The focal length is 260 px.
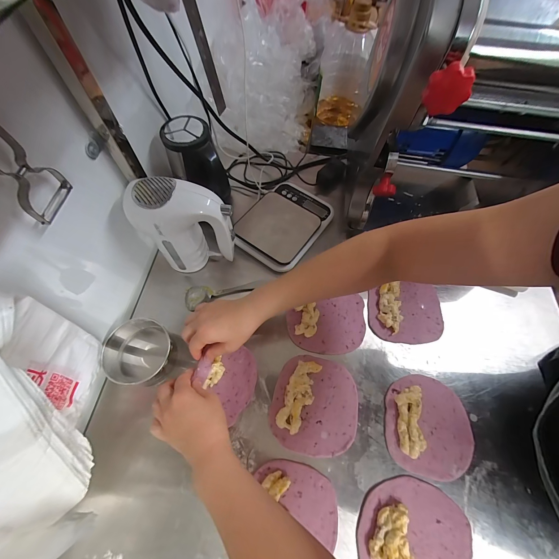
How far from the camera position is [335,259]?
335mm

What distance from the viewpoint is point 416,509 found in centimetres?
35.4

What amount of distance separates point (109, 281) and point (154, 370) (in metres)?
0.203

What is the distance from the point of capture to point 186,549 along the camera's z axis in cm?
33.4

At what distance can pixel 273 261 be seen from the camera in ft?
1.602

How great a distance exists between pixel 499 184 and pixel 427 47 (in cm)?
37.3

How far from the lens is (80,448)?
0.315 meters

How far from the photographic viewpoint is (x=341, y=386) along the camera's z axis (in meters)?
0.420

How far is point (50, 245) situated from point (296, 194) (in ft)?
1.547

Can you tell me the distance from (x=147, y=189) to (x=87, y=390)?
290 millimetres

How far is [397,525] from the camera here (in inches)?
13.03

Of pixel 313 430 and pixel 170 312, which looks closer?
pixel 313 430

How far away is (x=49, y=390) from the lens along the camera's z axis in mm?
296

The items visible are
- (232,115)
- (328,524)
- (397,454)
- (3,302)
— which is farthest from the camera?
(232,115)

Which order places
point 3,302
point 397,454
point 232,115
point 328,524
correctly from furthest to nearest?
point 232,115, point 397,454, point 328,524, point 3,302

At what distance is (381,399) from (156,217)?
44.2 centimetres

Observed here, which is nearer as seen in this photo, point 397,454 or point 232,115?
point 397,454

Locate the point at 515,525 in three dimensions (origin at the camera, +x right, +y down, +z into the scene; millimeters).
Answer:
(323, 336, 349)

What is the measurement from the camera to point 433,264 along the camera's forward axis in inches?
11.11

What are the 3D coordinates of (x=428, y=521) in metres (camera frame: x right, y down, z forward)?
(0.202, 0.330, 0.347)

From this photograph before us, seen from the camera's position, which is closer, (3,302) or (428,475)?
(3,302)

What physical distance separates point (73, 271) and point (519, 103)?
0.722 metres

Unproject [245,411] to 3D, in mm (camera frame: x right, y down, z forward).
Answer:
(-53, 206, 399)
